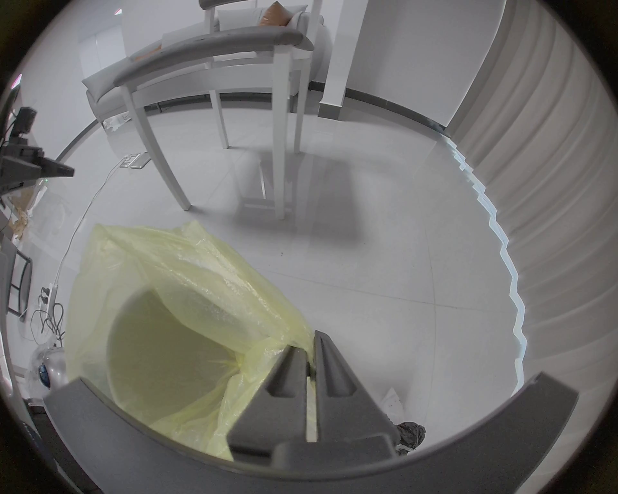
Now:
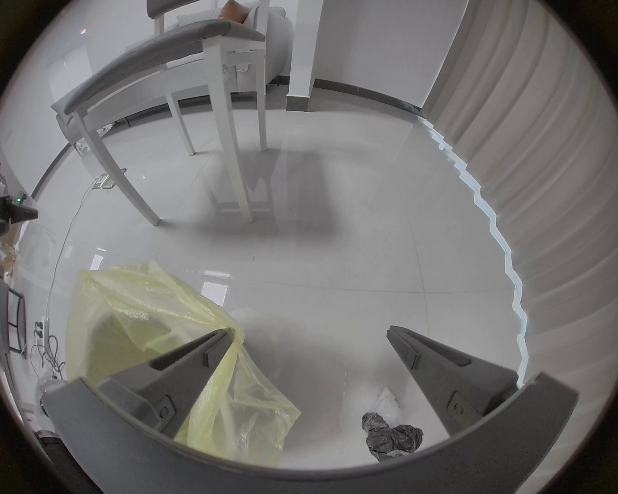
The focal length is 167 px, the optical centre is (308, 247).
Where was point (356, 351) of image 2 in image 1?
[368, 351]
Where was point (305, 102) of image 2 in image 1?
[337, 111]
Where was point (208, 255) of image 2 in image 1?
[238, 245]
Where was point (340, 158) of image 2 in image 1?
[367, 169]
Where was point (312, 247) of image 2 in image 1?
[337, 249]
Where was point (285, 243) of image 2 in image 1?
[312, 243]
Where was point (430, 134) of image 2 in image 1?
[452, 154]
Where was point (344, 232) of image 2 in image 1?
[367, 239]
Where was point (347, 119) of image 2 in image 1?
[375, 131]
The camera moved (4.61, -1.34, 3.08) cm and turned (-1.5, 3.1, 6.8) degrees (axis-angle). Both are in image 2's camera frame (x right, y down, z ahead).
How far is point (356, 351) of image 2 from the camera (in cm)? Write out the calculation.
Match in image 1: (368, 351)
Lens distortion: too large to triangulate
Depth: about 34.0 cm
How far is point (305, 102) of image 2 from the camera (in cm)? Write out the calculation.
Match in image 1: (337, 111)
Lens distortion: too large to triangulate
Depth: about 80.3 cm
